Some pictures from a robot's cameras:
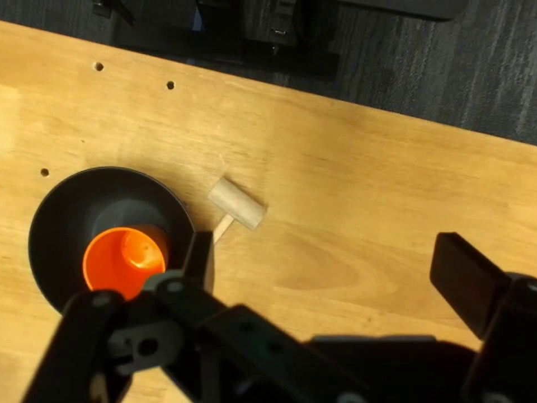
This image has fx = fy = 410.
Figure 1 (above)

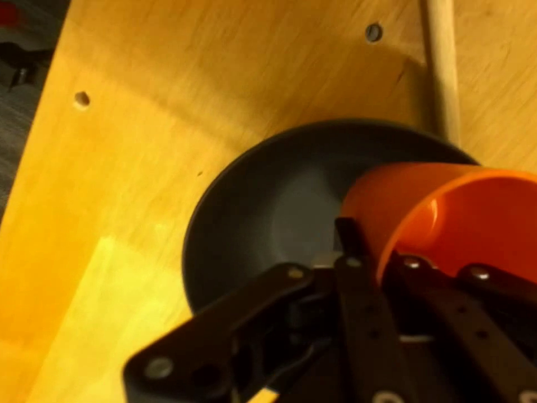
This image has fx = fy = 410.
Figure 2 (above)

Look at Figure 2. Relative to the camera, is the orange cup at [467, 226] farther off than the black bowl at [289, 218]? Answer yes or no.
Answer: No
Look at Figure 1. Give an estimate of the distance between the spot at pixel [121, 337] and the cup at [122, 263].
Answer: My estimate is 36.9 centimeters.
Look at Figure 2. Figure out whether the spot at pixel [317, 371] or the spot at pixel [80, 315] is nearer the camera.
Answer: The spot at pixel [317, 371], I think.
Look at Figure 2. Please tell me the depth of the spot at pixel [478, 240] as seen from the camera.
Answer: I'd say 18.8 centimeters.
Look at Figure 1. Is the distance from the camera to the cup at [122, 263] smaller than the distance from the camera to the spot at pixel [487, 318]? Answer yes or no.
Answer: No
